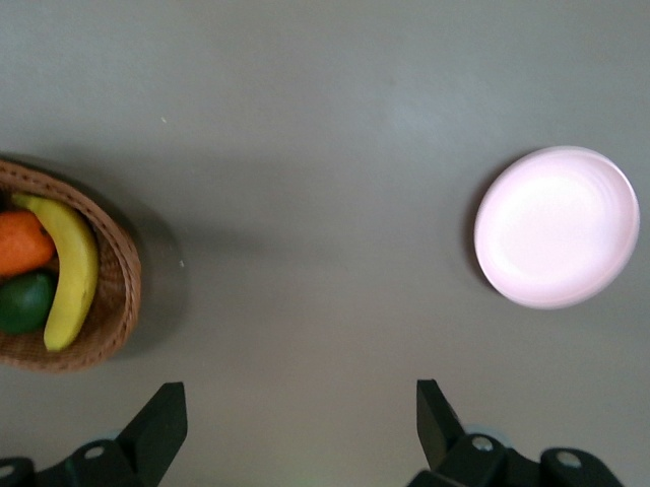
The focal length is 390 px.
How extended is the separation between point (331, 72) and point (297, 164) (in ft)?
0.369

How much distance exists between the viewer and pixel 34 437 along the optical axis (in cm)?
58.1

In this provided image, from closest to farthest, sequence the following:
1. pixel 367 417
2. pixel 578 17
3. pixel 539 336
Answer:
1. pixel 578 17
2. pixel 539 336
3. pixel 367 417

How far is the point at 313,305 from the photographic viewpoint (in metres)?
0.525

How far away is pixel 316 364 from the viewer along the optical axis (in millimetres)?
548

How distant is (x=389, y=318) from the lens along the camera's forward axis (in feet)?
1.736

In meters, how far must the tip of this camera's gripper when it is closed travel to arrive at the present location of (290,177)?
0.349

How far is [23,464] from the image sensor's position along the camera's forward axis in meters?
0.099

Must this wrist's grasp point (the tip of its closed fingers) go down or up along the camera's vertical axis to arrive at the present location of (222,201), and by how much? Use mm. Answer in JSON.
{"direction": "up", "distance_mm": 114}

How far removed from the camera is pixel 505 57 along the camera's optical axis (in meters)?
0.445

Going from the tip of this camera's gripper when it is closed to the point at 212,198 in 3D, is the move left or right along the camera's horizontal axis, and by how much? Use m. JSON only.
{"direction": "left", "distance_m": 0.132}

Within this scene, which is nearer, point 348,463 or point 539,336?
point 539,336

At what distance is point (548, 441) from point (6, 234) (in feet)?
2.504

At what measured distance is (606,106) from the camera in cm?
45.7

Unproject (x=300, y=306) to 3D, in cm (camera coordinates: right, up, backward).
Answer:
(-3.7, -8.3, -52.5)

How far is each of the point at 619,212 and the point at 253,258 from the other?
1.501 ft

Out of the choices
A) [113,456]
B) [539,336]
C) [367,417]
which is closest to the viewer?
[113,456]

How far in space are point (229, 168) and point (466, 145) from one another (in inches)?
11.34

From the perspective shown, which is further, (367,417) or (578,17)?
(367,417)

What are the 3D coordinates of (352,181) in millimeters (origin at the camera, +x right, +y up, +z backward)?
(31, 78, -481)

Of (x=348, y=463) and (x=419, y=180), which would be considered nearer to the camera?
(x=419, y=180)

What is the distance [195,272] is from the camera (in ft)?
1.683

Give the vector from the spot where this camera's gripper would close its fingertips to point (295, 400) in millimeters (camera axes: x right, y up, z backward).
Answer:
(-36, -164, -400)

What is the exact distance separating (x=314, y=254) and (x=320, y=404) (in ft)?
0.742

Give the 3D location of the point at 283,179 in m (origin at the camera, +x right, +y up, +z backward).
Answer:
(-0.053, 0.081, -0.481)

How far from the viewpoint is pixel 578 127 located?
46.4 cm

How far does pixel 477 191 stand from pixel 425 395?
1.303 ft
